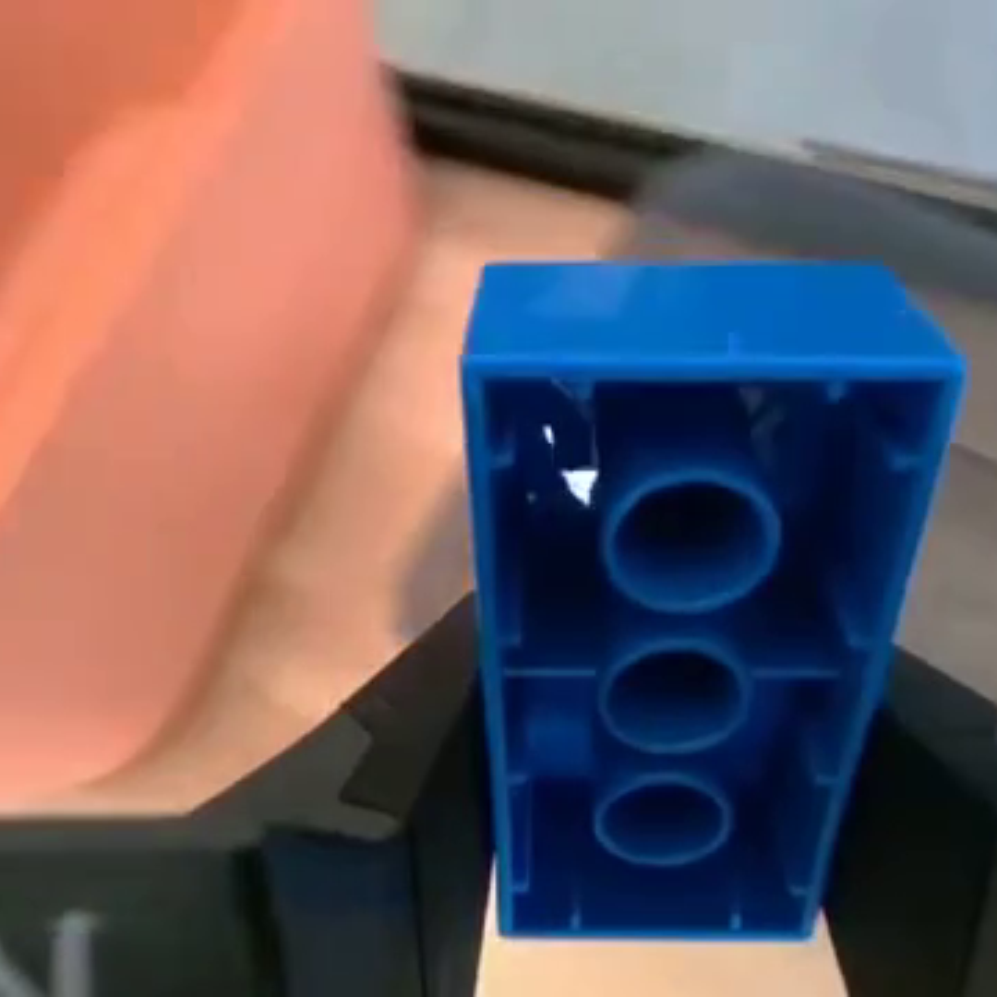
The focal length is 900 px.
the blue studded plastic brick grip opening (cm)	3.3
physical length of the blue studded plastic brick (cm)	6.8
